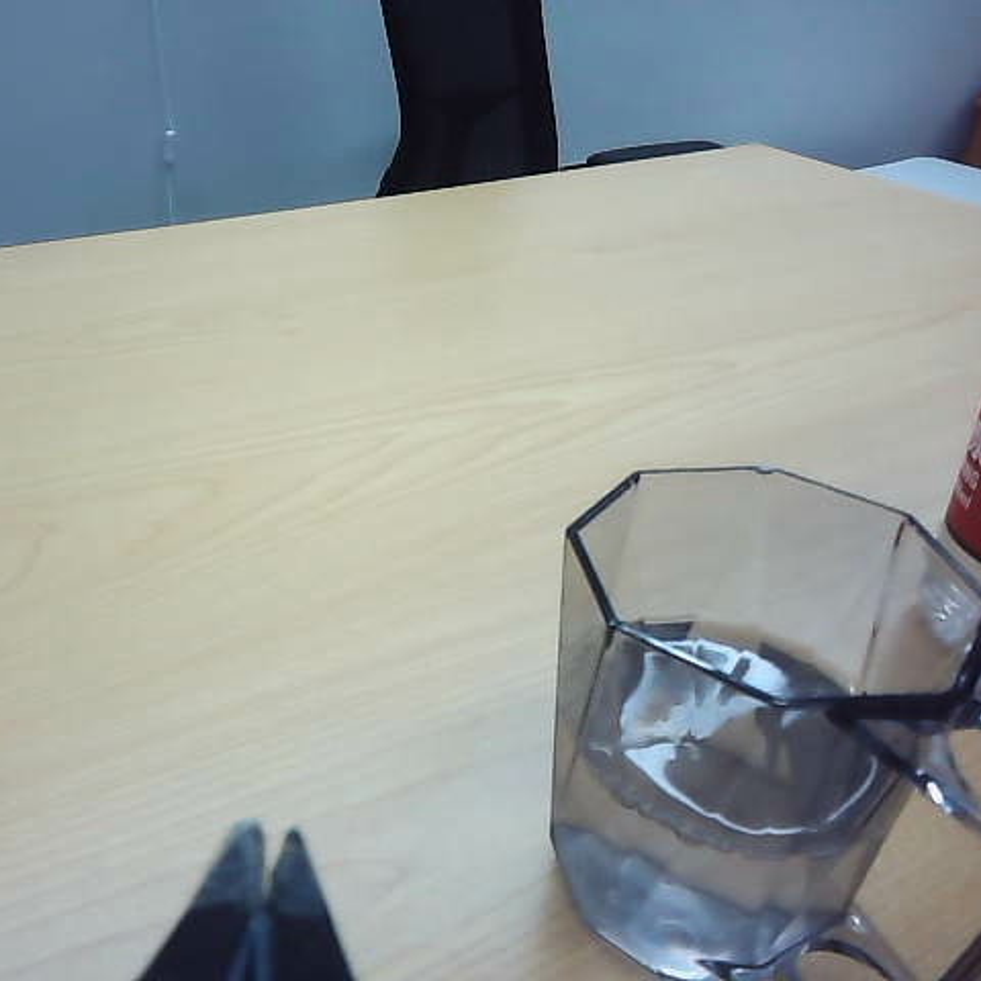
Tell me how far the end effector's fingertips are from the mug seen at (x=753, y=757).
A) 20.4 centimeters
B) 11.2 centimeters
B) 11.2 centimeters
